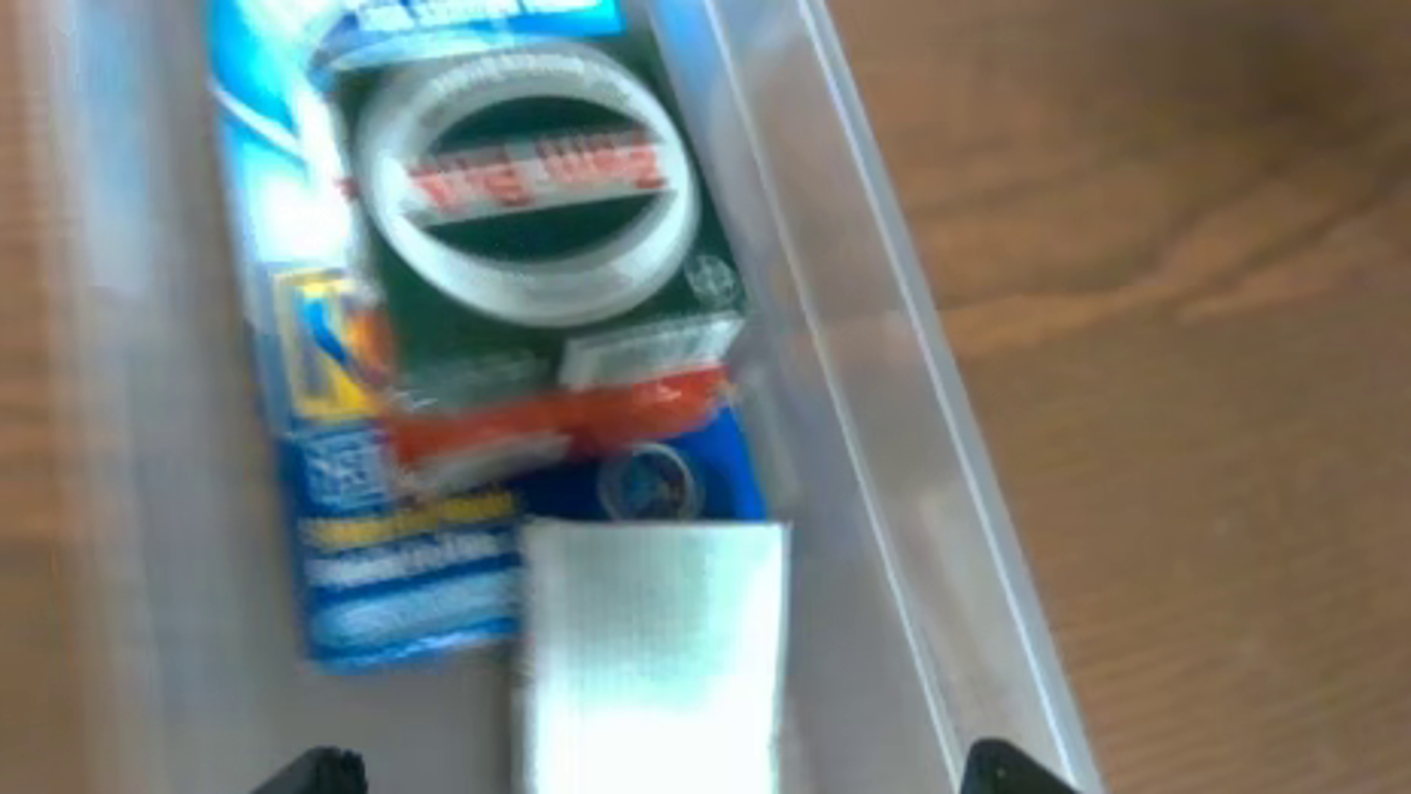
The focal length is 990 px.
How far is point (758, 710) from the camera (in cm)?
19.1
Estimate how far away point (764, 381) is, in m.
0.270
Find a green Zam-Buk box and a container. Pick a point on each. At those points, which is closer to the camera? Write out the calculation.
Green Zam-Buk box: at (554, 275), depth ≈ 16.7 cm
Container: at (919, 643), depth ≈ 25.4 cm
Compare the depths: 16.7 < 25.4
Closer: green Zam-Buk box
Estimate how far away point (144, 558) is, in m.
0.230
